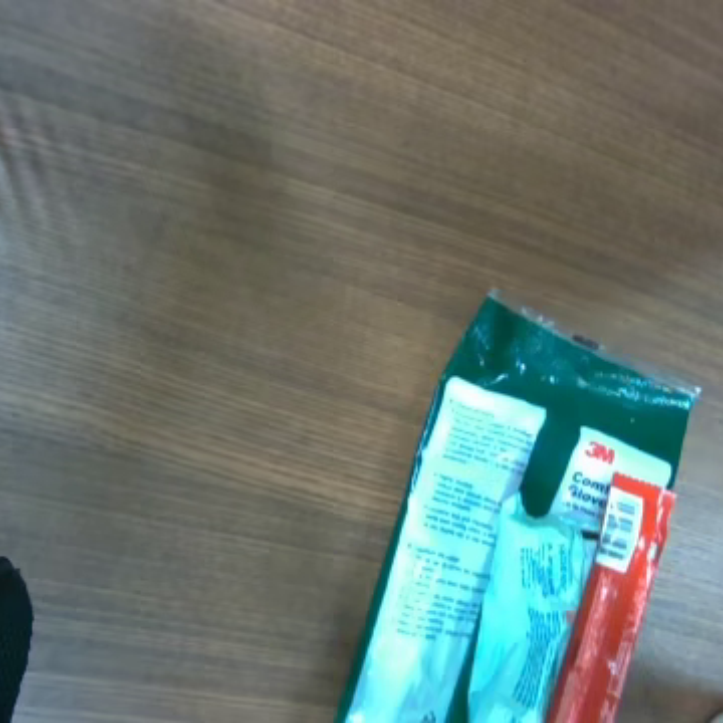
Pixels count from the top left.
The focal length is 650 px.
If the photo were a map with north at the top, would the package at <539, 559> be north of the green packet at <547, 410>?
Answer:
No.
Sweeping left in the camera image, does the gripper travel away from or toward the green packet at <547, 410>?
Answer:
Away from.
Suppose the planner flips the frame vertically. Which side, left or right, holds the green packet at <547, 410>?
Answer:
Right.
